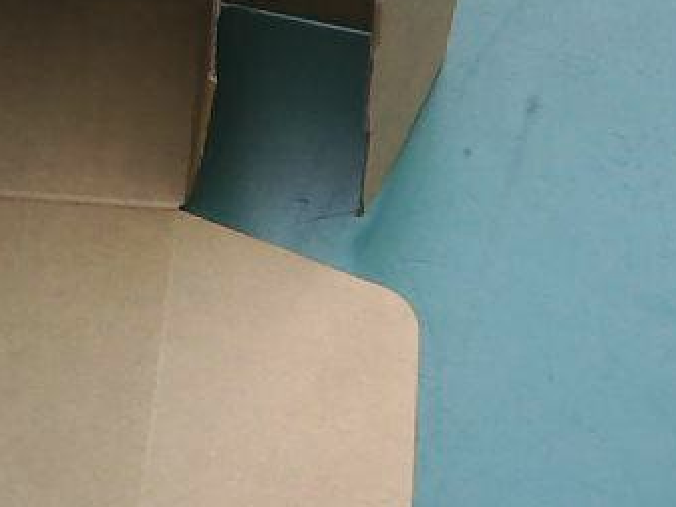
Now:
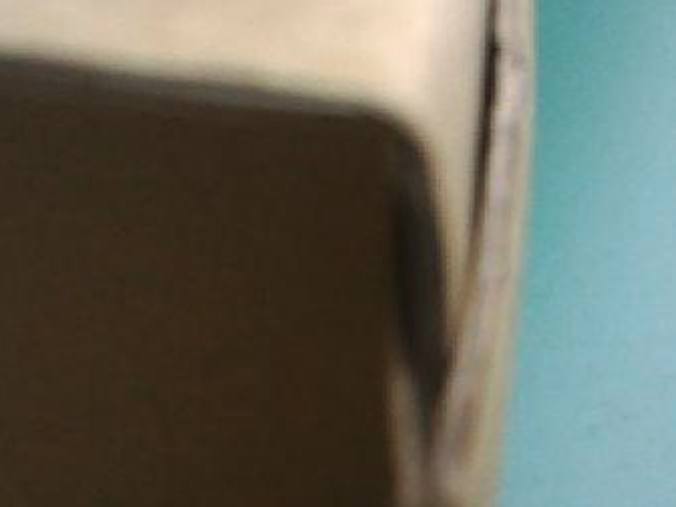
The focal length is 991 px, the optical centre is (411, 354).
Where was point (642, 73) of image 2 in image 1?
out of view
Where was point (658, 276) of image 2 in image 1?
out of view
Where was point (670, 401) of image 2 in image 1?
out of view
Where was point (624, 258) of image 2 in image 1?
out of view
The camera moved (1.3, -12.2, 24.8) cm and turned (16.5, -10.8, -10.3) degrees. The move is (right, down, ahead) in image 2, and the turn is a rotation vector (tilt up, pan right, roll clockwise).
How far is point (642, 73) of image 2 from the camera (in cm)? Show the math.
In image 1: out of view, so can't triangulate
Depth by eye ≈ 34.7 cm
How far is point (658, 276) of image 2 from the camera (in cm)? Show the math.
In image 1: out of view, so can't triangulate
Depth by eye ≈ 29.5 cm
